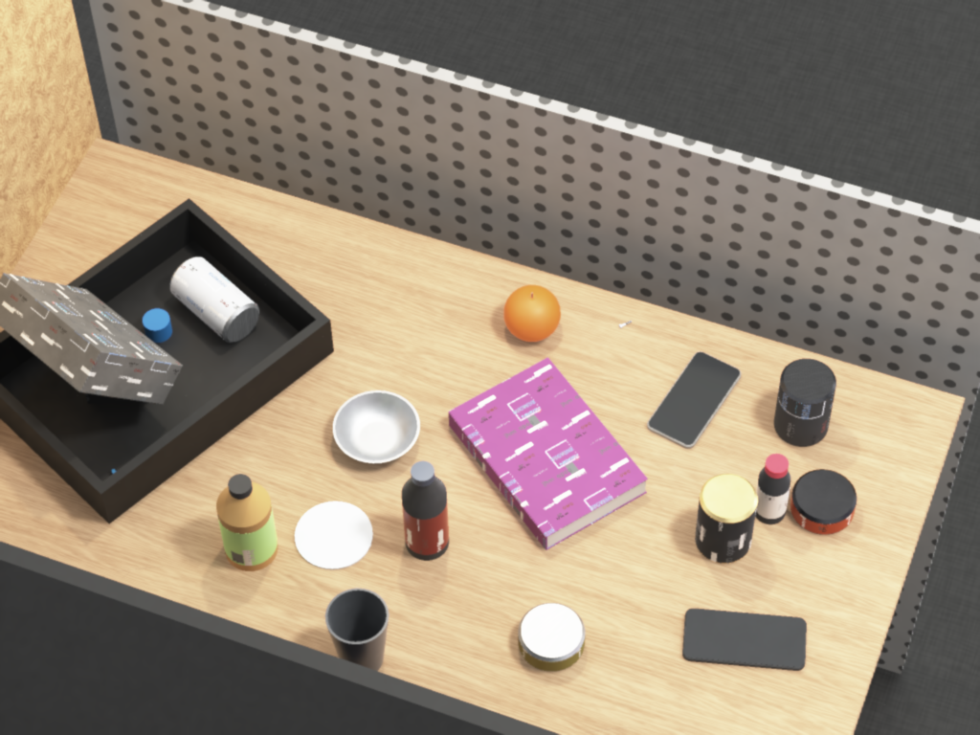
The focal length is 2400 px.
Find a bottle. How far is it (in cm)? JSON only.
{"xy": [425, 513], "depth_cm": 304.8}
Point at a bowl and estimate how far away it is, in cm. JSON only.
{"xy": [376, 427], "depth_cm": 326.1}
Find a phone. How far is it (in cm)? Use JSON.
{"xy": [745, 639], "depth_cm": 306.2}
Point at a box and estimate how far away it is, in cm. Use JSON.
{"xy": [85, 340], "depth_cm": 308.2}
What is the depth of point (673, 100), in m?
4.84
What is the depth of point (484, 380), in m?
3.31
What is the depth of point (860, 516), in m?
3.17
